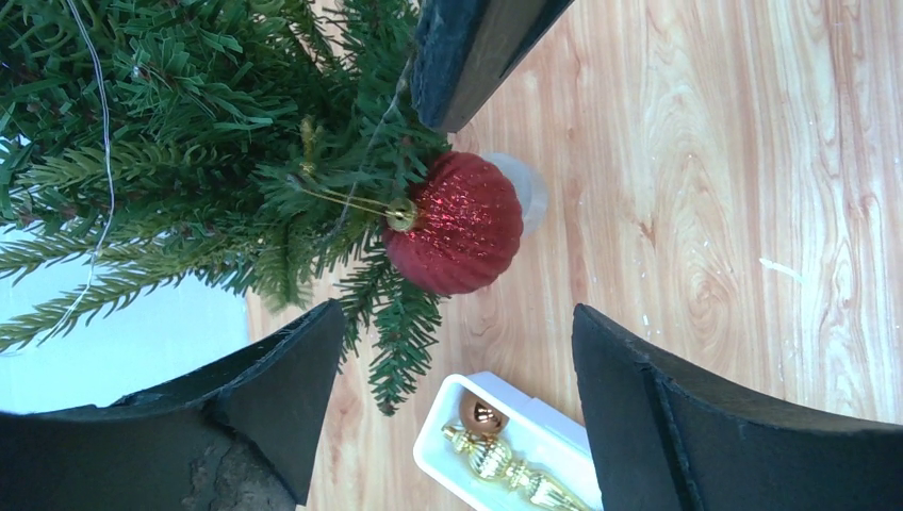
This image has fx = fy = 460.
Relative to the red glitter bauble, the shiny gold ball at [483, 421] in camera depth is farther.
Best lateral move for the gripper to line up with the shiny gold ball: right.
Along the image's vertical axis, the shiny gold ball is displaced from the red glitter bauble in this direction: down.
